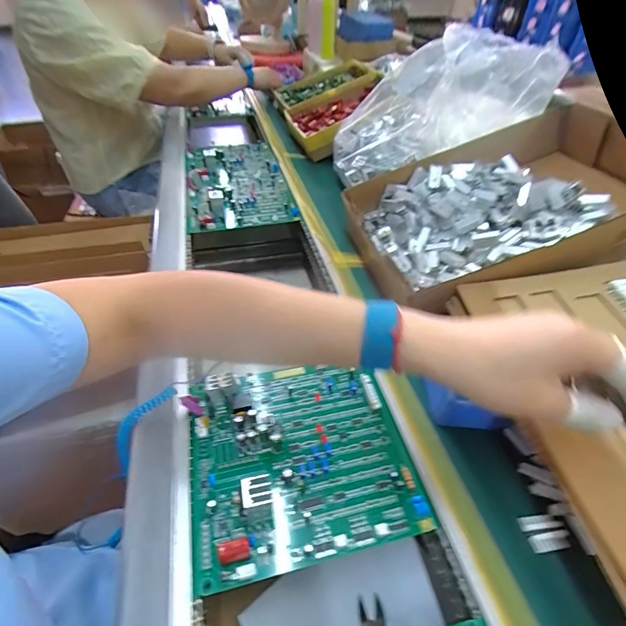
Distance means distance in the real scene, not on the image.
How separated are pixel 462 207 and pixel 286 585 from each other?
483 mm

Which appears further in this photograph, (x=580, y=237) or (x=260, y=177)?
(x=260, y=177)

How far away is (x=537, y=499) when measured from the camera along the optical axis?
29.7 centimetres

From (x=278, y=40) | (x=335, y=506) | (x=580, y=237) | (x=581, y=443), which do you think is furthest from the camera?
(x=278, y=40)

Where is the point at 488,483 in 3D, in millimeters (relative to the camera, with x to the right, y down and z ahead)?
(148, 144, 308)

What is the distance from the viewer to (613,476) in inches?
9.37

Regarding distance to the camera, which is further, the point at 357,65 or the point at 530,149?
the point at 357,65

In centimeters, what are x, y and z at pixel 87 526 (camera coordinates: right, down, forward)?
(-27.4, 26.0, 44.3)

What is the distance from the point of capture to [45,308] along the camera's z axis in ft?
0.69

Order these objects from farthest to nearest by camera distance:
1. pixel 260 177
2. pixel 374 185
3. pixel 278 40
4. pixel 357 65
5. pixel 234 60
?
pixel 278 40
pixel 234 60
pixel 357 65
pixel 260 177
pixel 374 185

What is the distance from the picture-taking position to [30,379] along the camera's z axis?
19.6 centimetres

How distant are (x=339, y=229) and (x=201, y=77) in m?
0.58

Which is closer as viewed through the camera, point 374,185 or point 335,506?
point 335,506

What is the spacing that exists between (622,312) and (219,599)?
0.46m

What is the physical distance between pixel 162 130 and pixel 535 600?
1.32 metres

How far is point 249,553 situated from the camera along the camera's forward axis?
0.889 ft

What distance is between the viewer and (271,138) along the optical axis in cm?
77.8

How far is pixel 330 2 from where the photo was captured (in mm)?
1177

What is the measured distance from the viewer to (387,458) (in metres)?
0.33

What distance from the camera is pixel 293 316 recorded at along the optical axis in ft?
0.81

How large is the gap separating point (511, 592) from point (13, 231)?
83.0 cm

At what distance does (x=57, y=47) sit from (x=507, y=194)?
1.08 meters

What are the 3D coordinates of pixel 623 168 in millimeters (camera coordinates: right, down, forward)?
(451, -210, 530)
